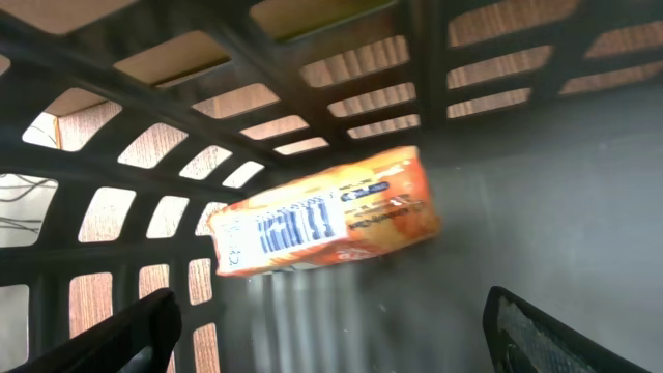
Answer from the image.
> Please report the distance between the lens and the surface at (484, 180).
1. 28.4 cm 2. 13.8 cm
2.
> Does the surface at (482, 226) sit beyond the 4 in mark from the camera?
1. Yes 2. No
1.
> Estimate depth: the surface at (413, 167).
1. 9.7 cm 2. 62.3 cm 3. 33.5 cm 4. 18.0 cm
1.
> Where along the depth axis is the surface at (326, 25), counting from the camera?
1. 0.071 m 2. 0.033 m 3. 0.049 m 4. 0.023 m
1.
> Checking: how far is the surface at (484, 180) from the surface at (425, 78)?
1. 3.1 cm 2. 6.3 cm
2.
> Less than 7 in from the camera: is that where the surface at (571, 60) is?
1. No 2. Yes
2.
